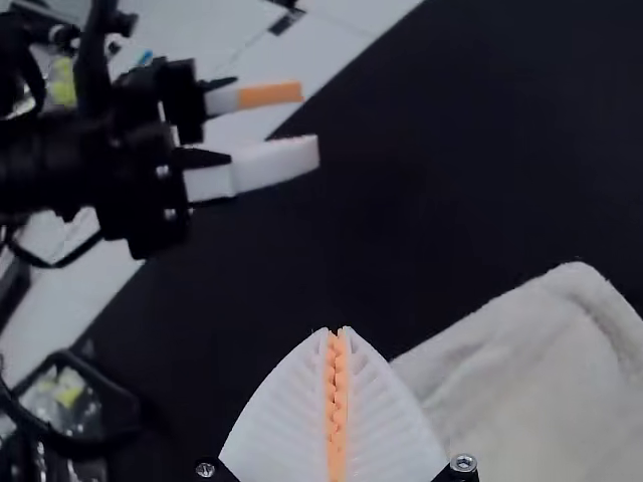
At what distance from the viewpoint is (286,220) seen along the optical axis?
383mm

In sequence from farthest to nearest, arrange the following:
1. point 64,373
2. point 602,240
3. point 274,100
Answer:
point 64,373
point 274,100
point 602,240

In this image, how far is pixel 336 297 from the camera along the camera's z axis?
1.045ft

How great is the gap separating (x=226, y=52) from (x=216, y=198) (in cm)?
50.5

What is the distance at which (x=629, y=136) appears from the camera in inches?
10.04

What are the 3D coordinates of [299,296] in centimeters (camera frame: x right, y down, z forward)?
(-1.8, 2.6, 33.6)

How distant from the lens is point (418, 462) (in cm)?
10.6

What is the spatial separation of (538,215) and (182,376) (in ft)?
0.818

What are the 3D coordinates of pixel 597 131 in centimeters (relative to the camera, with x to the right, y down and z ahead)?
(15.1, -6.9, 27.0)

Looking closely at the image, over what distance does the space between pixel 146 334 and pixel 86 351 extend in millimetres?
94

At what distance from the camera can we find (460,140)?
330 mm

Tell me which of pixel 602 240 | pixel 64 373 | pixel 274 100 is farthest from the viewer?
pixel 64 373

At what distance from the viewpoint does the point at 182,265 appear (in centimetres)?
43.0

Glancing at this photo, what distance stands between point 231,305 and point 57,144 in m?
0.179

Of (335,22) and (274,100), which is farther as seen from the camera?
(335,22)

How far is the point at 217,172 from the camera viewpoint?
224 mm

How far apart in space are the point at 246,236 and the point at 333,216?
7.6cm

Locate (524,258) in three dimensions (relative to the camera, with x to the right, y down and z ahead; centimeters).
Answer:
(9.6, 0.3, 25.9)

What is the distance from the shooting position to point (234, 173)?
0.226m

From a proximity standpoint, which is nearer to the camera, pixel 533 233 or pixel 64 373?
pixel 533 233

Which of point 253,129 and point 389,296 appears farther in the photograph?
point 253,129

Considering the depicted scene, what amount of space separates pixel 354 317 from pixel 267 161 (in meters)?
0.111

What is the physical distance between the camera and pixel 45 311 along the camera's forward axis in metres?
0.577
